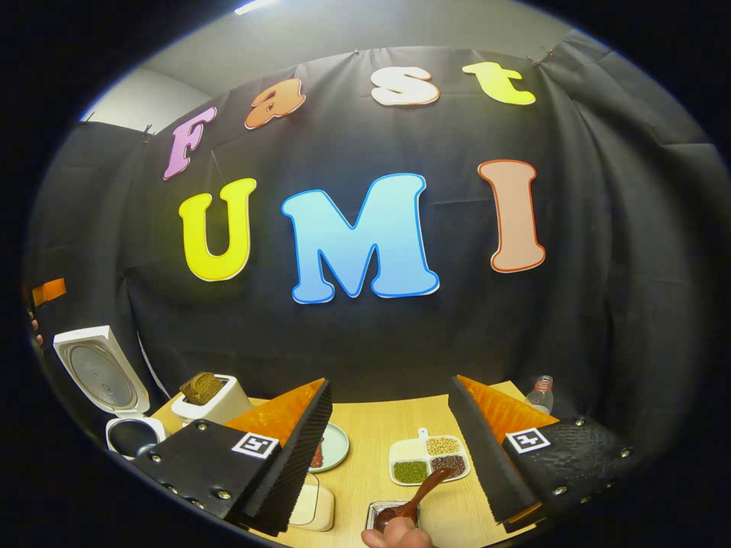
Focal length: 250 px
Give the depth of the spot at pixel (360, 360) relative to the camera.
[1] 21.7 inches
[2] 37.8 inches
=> 1
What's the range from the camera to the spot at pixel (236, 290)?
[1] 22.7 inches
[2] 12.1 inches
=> 1
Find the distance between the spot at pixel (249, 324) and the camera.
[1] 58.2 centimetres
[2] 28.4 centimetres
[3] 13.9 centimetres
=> 1
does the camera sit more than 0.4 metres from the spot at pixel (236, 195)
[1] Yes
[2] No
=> 1
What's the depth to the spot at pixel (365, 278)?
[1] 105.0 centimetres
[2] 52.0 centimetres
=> 2
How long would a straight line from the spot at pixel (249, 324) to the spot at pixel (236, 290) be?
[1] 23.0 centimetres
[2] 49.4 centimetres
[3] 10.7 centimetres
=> 3
